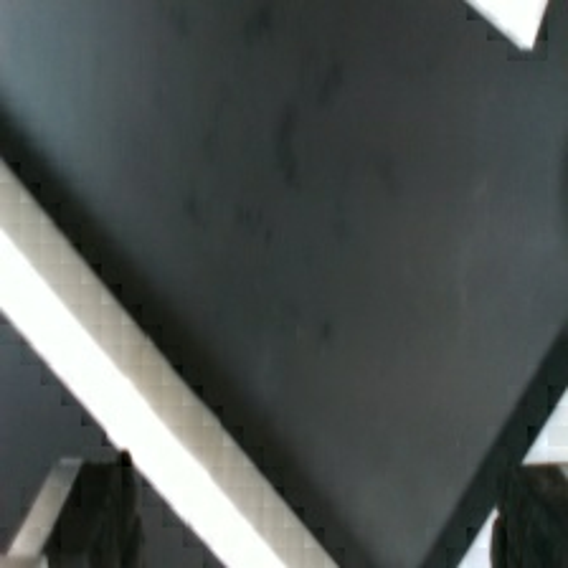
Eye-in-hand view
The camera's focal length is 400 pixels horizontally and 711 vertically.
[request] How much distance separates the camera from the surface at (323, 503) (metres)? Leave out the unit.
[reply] 0.251
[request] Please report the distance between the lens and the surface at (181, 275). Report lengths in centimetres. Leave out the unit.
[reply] 22.6
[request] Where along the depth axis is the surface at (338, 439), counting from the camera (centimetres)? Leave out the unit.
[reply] 24.3
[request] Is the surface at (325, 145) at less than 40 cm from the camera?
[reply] yes
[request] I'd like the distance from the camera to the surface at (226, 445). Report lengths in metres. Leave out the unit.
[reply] 0.231
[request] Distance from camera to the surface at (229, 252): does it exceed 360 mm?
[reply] no
